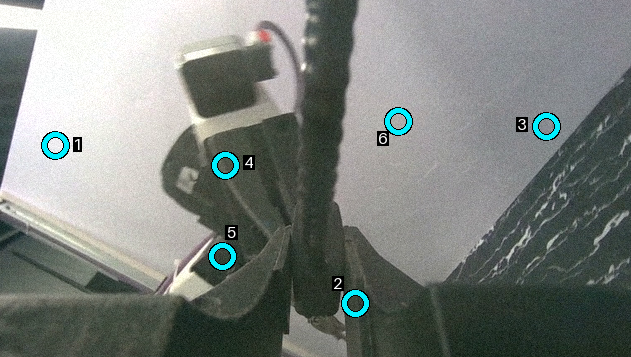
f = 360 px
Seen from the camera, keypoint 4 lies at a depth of 207 mm.
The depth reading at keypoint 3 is 650 mm.
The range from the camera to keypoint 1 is 793 mm.
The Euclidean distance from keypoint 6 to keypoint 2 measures 621 mm.
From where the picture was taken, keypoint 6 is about 683 mm away.
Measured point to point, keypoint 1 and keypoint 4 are 780 mm apart.
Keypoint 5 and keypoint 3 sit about 625 mm from each other.
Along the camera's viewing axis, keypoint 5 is 318 mm out.
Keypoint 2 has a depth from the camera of 96 mm.
